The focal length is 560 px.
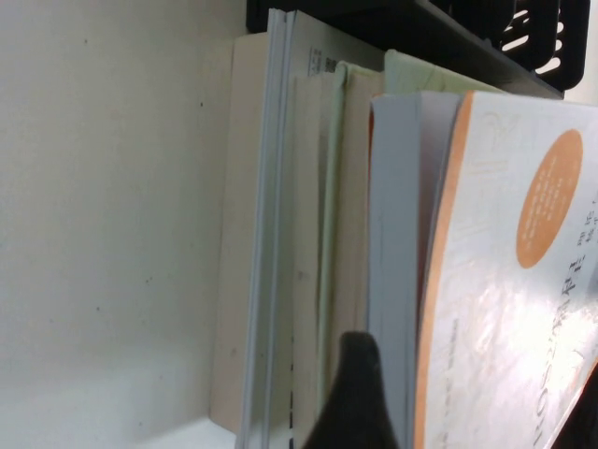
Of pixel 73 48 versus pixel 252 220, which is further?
pixel 252 220

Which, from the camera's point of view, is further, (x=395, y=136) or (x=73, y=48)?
(x=73, y=48)

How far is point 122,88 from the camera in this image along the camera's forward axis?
23.7 centimetres

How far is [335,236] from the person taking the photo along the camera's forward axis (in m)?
0.242

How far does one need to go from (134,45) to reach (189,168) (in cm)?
5.8

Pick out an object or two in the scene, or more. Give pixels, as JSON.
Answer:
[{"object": "book", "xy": [505, 282]}]

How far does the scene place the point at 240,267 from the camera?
27.2 centimetres

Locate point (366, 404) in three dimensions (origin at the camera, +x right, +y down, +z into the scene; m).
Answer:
(0.010, 0.025, 0.083)

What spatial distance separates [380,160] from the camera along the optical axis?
15.5cm

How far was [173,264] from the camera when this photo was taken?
26.0 cm

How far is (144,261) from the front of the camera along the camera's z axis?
0.812ft

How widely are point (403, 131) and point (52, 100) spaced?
0.450ft

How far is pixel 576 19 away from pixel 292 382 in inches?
14.08

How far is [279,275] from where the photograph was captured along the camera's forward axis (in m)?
0.255

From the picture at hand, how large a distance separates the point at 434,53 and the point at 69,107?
0.622 feet

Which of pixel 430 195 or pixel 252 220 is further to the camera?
pixel 252 220

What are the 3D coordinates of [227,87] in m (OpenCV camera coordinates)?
(-0.034, -0.072, 0.282)

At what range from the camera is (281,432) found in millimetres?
263
